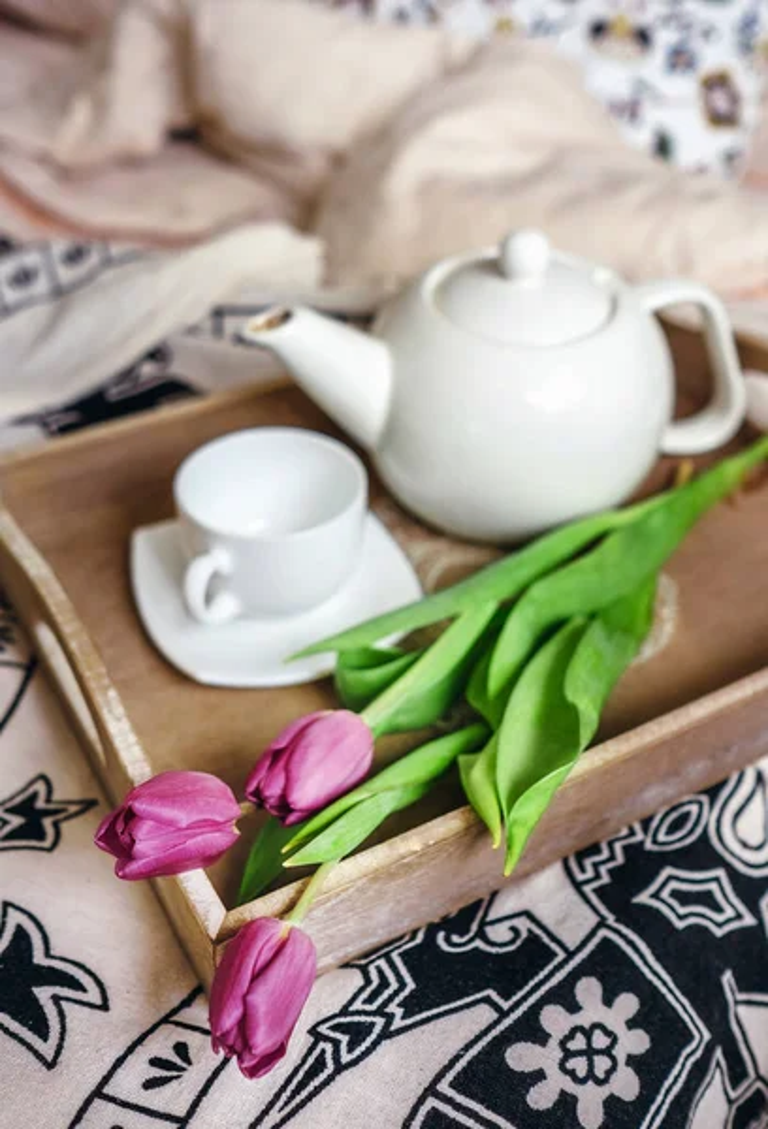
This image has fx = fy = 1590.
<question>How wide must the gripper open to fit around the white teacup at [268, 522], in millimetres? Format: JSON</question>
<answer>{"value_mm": 87}</answer>
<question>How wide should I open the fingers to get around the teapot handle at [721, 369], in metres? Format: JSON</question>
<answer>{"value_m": 0.047}</answer>
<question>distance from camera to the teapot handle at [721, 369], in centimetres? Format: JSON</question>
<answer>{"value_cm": 77.9}</answer>
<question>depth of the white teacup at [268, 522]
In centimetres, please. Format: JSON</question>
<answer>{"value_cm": 72.2}</answer>
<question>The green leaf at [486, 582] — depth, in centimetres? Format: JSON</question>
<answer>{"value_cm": 66.8}</answer>
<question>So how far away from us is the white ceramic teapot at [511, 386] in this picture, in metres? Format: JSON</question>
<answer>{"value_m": 0.684}</answer>
